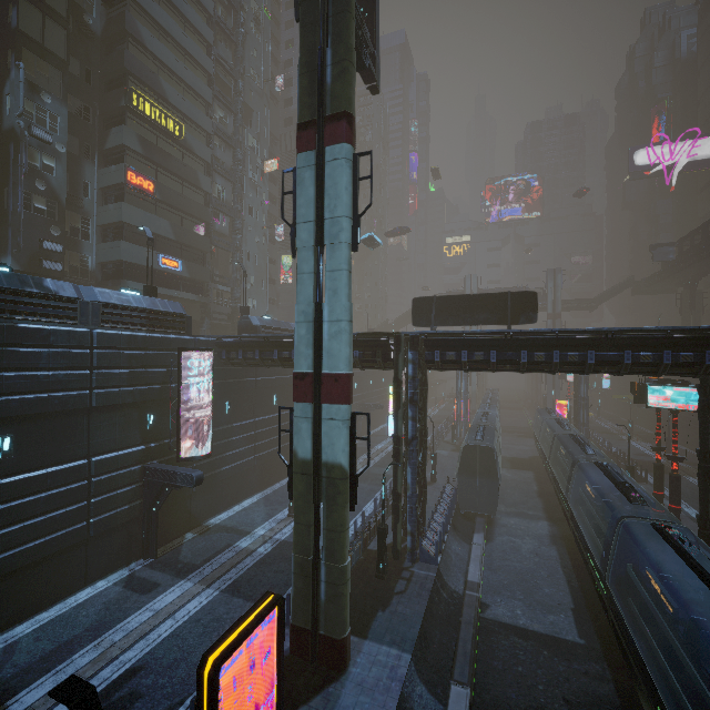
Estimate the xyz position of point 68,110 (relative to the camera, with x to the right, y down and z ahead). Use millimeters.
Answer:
(-21596, -18422, 26734)

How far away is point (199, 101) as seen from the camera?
114 ft

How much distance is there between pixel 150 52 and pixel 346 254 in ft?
107

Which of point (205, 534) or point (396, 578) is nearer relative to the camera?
point (396, 578)

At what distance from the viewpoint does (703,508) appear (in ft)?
53.1

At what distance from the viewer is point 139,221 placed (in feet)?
94.4

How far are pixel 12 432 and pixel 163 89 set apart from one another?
102 feet

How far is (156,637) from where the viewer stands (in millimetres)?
13547

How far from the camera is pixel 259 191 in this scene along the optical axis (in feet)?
157

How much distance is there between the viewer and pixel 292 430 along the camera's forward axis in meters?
13.2

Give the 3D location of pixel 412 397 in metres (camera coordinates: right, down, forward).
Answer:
(3.01, 2.25, 18.69)

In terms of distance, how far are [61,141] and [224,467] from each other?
2558 centimetres

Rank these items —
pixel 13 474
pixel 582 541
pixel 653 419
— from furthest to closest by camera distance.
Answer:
1. pixel 653 419
2. pixel 582 541
3. pixel 13 474

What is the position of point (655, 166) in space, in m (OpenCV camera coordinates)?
(57.11, -35.79, 67.56)

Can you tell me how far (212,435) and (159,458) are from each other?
3479mm

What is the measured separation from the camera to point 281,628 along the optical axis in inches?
343

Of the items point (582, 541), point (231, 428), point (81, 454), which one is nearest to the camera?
point (81, 454)

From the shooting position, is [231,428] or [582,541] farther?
[231,428]

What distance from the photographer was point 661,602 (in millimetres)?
10516

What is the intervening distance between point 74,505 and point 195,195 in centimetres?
2915

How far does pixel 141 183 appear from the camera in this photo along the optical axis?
28891 millimetres

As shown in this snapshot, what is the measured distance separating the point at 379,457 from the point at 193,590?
24495 mm

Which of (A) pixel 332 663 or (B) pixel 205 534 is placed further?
(B) pixel 205 534
